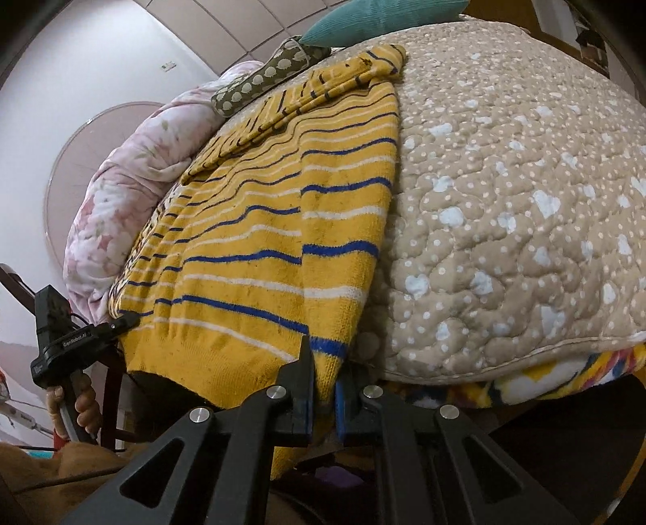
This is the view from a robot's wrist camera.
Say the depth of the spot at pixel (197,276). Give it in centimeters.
Roughly 20.5 centimeters

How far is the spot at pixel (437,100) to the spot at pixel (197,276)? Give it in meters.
Roughly 0.271 meters

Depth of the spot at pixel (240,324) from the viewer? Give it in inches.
Roughly 6.2 inches

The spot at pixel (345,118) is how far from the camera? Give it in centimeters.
Roughly 20.8 centimeters

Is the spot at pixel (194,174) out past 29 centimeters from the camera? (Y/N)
Y

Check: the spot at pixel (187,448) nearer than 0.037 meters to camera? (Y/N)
N

